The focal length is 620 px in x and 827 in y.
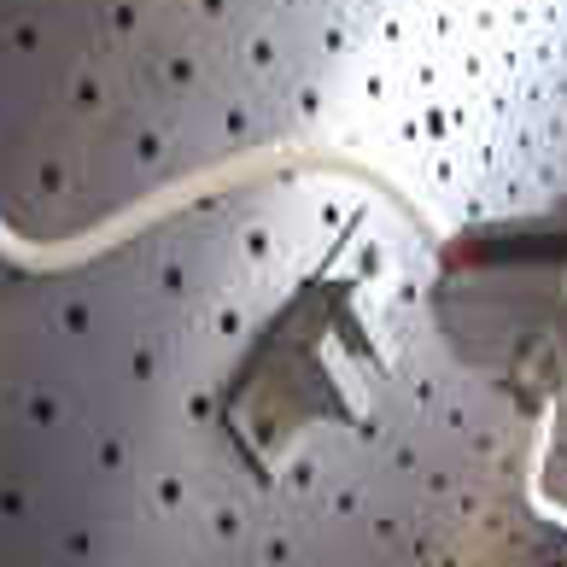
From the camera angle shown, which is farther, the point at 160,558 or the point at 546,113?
the point at 546,113

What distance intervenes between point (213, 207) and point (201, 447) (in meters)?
0.06

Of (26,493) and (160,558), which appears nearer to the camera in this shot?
(26,493)

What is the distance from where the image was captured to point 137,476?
19.9cm

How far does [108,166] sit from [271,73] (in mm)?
70

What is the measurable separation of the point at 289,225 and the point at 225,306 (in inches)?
1.41

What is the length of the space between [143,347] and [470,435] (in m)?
0.17

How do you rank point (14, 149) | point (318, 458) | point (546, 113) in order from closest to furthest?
point (14, 149) → point (318, 458) → point (546, 113)

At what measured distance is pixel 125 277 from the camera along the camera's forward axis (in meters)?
0.20

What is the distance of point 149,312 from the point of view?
203 millimetres

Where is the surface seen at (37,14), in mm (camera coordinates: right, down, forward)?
(-80, -65, 181)

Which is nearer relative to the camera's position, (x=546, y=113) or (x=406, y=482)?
(x=406, y=482)

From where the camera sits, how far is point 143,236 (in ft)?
0.66

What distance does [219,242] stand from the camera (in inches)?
8.54

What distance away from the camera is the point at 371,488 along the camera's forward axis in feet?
0.83

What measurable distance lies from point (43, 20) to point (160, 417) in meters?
0.11

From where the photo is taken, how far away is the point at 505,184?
0.31 m

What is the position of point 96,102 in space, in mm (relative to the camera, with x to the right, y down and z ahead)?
(-62, -44, 193)

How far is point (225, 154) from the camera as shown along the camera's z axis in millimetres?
218

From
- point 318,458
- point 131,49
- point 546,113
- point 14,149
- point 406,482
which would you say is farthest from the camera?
point 546,113

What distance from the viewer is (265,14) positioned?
22.8 cm

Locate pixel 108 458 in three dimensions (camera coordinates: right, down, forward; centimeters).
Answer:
(-6.0, 4.5, 20.1)

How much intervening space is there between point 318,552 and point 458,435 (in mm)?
88
